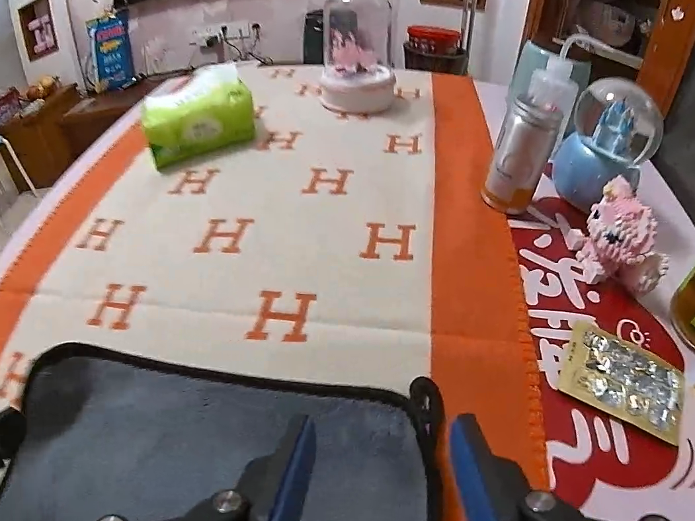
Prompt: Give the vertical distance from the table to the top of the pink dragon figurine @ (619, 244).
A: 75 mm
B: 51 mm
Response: A: 75 mm

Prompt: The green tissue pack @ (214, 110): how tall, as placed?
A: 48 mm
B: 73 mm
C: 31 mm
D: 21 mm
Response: B: 73 mm

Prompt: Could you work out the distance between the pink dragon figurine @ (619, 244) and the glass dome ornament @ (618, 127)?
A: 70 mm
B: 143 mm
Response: B: 143 mm

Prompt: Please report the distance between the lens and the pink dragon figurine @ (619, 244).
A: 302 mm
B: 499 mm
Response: A: 302 mm

